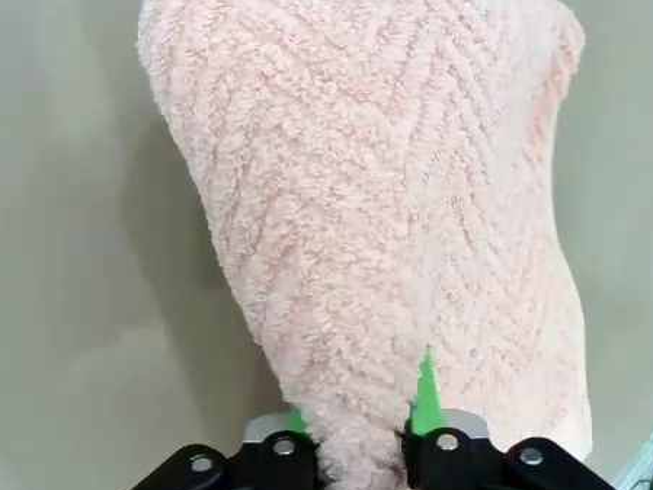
<question>Tell me whether the surface at (421, 42) is closer to the camera than the surface at (143, 146). True or false?</question>
<answer>true</answer>
<question>How far into the scene is the surface at (89, 114), counting from the camera? I need it in metres.</question>
<answer>approx. 0.166 m</answer>
<question>Work out how far the surface at (12, 409) is from the camera's viewpoint. I need it in metres.</question>
<answer>approx. 0.158 m</answer>
<question>Estimate how far the surface at (18, 473) lies from the surface at (461, 329) in the physical scene. I need it in metres.</question>
<answer>approx. 0.170 m</answer>
<question>Can you tell how far the surface at (461, 329) is from the camera? I need it in metres.</question>
<answer>approx. 0.173 m</answer>
<question>Checking: how far is the surface at (18, 473) from my camera right now? I need it in metres.</question>
<answer>approx. 0.159 m</answer>
